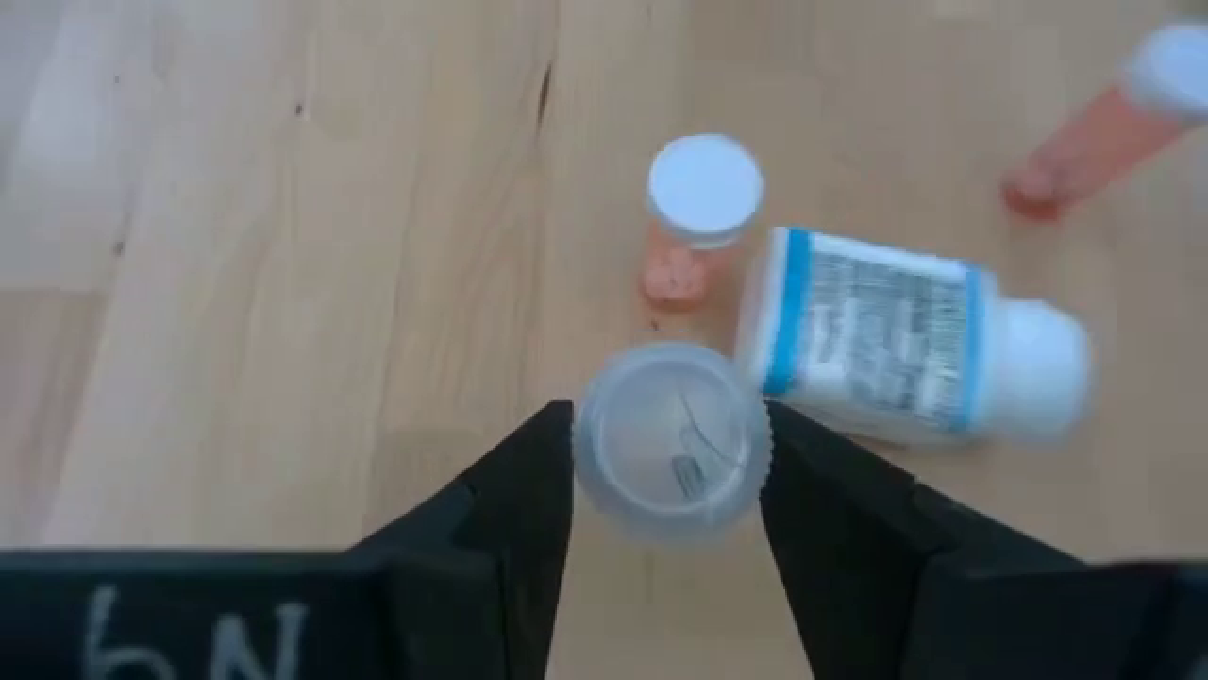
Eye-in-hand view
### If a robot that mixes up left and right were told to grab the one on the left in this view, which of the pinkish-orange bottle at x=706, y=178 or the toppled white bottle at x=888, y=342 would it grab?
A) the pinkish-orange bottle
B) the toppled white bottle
B) the toppled white bottle

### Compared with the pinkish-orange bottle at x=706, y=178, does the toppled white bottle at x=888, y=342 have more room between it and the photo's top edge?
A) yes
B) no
A) yes

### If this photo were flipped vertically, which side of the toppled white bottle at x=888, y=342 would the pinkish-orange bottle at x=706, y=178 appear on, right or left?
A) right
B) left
B) left

